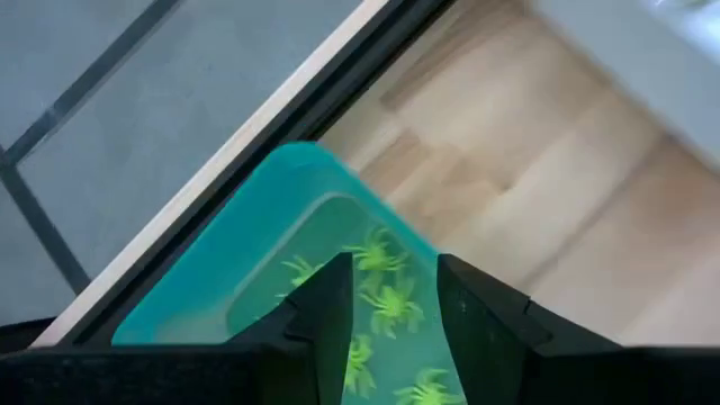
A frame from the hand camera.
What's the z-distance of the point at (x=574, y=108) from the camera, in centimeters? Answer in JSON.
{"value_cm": 19}
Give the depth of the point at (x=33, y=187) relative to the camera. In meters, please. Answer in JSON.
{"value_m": 1.25}
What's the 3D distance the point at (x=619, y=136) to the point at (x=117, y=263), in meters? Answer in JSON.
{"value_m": 0.29}
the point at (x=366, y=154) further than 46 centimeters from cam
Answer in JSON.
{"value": false}
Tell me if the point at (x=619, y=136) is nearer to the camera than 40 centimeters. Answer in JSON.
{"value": true}
